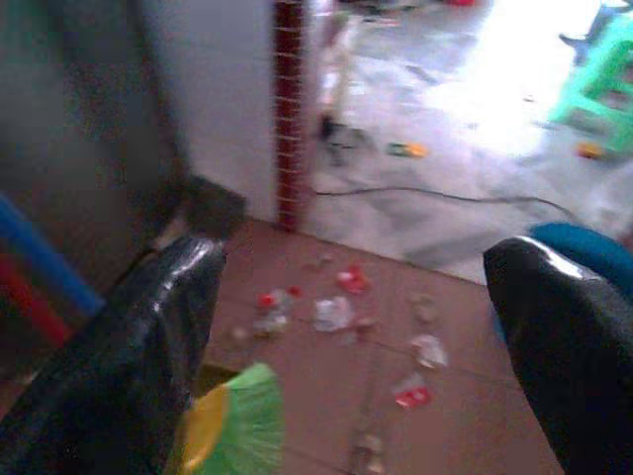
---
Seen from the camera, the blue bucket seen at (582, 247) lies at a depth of 93 centimetres.
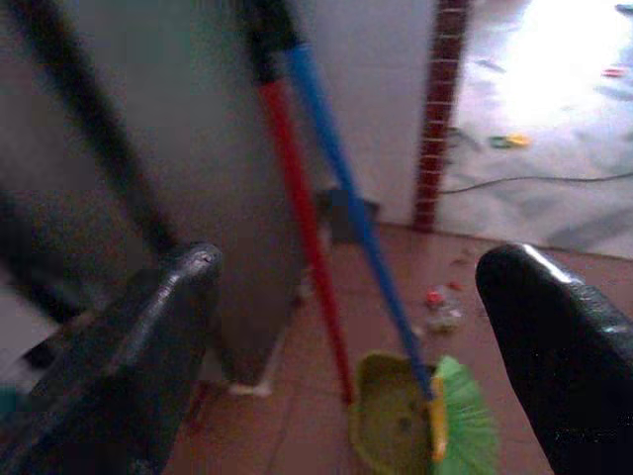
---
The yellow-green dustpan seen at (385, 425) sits 87 centimetres from the camera.
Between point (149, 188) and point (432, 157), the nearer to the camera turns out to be point (149, 188).
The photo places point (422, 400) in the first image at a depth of 88 centimetres.
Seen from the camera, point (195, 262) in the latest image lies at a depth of 9 centimetres.
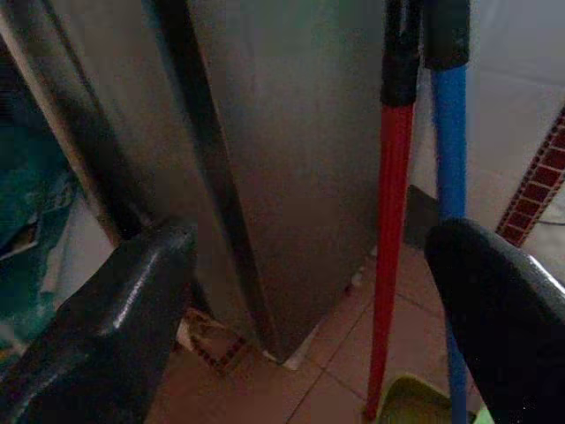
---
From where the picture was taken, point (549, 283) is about 7 centimetres away.
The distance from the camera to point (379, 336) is 45 centimetres.
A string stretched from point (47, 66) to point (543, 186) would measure 101 centimetres.
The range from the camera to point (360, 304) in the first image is 104 centimetres.
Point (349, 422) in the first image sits 85 centimetres from the camera.
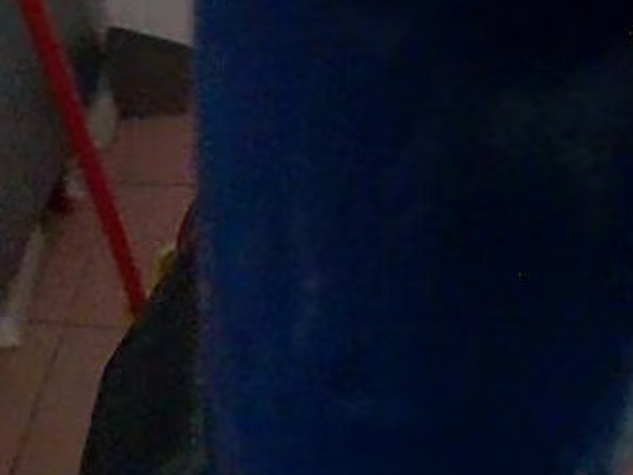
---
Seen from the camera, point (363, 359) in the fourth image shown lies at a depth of 5 centimetres.
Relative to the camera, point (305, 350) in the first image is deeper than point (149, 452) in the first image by 88 centimetres.
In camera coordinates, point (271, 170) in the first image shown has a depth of 108 centimetres.
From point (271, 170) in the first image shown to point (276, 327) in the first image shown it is 42 centimetres.
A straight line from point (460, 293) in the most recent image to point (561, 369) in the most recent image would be 1 centimetre long.
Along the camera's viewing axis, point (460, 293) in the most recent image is 5 centimetres out.
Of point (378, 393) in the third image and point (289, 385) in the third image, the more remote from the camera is point (289, 385) in the third image.
